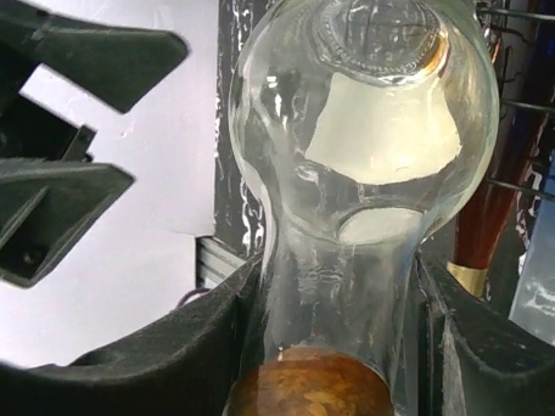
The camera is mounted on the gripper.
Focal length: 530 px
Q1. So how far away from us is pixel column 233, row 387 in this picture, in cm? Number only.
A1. 9

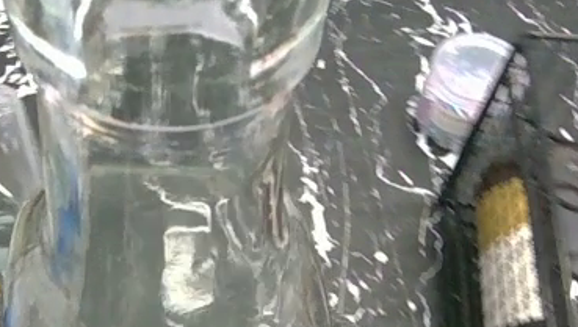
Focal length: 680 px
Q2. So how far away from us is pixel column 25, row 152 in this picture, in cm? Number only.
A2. 23

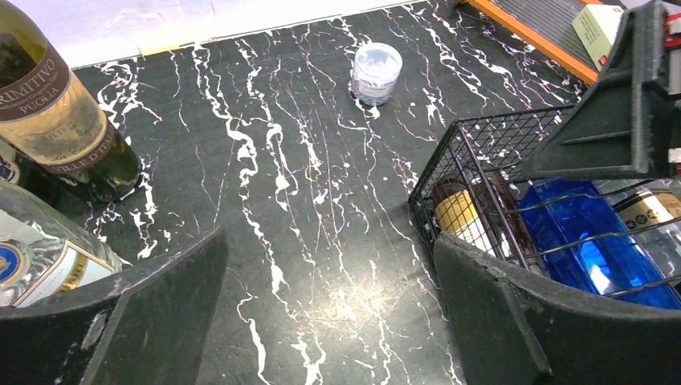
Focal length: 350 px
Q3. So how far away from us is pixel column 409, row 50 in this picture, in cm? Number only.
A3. 52

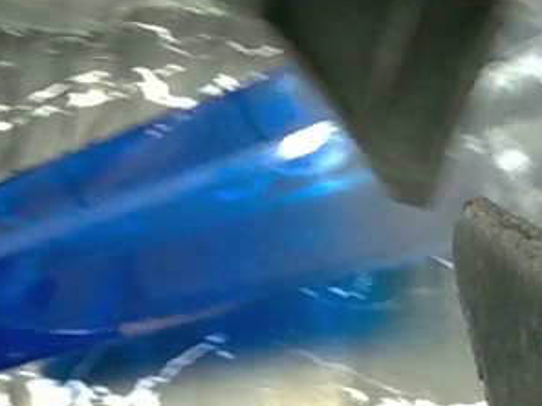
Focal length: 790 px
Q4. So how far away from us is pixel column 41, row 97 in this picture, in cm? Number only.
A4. 43

